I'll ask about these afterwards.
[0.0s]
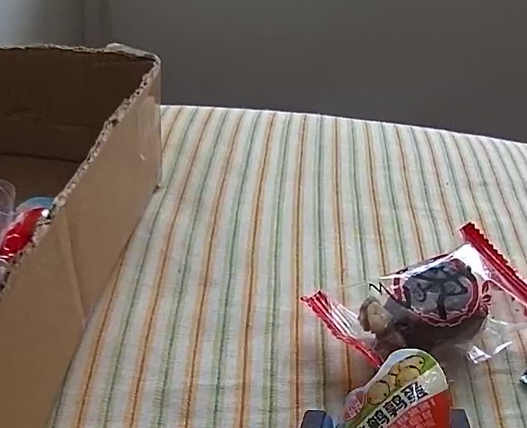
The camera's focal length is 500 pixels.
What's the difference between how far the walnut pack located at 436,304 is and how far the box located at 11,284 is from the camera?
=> about 5.0 cm
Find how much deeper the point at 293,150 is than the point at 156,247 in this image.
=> about 6.1 cm
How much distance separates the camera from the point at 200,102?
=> about 76.6 cm
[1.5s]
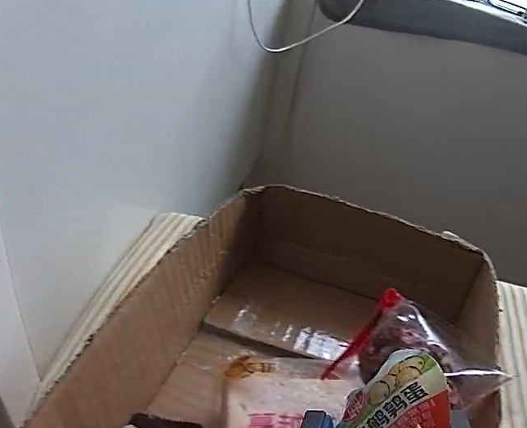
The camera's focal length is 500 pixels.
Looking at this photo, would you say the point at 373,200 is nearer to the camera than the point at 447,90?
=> nope
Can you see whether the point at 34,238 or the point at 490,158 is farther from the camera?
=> the point at 490,158
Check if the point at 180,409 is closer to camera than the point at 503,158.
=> yep
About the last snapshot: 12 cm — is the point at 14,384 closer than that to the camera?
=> nope
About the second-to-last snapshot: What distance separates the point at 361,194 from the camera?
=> about 25.1 cm
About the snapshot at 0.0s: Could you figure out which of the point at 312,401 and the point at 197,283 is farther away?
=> the point at 197,283
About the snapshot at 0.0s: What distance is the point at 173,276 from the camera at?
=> about 20.2 cm
